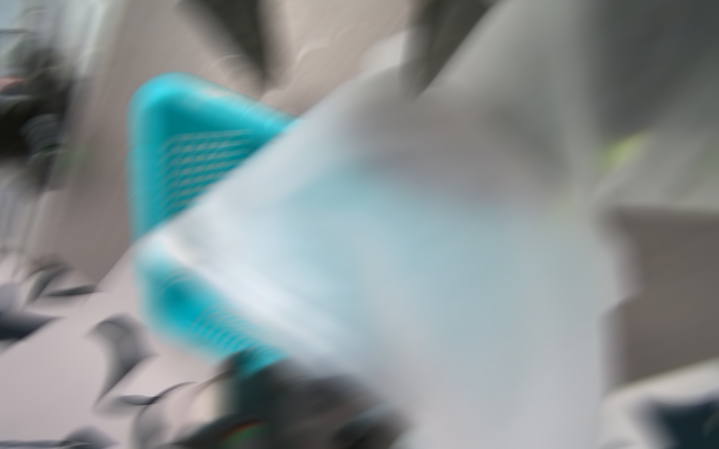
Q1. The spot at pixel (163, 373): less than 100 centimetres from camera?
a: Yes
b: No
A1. a

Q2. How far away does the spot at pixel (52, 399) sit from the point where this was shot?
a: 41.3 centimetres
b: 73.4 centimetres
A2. a

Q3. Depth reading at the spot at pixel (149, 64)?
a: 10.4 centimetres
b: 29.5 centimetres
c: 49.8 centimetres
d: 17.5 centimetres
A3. b

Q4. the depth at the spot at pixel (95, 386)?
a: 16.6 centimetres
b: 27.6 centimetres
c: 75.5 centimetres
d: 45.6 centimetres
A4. d

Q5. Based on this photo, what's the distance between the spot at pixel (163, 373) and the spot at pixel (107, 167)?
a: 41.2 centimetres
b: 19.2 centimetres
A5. a

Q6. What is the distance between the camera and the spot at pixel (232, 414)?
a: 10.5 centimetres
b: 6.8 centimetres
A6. a

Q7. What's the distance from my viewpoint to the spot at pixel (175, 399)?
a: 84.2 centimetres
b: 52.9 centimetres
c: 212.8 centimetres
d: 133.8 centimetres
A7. b

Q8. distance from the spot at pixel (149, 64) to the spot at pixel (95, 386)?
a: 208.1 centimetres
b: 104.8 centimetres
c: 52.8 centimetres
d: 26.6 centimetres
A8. c

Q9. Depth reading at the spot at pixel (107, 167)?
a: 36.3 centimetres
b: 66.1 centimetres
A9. a

